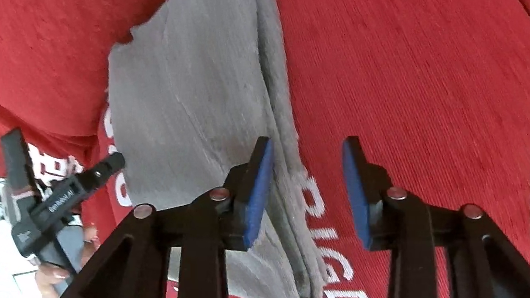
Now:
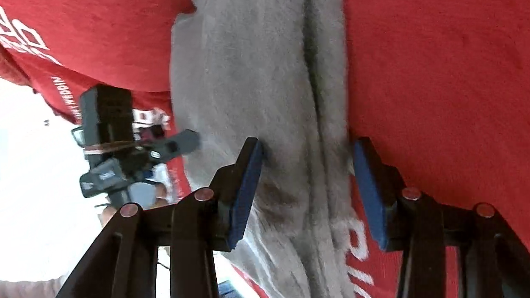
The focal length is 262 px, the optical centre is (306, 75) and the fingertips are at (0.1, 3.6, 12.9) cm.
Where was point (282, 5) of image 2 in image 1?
[246, 16]
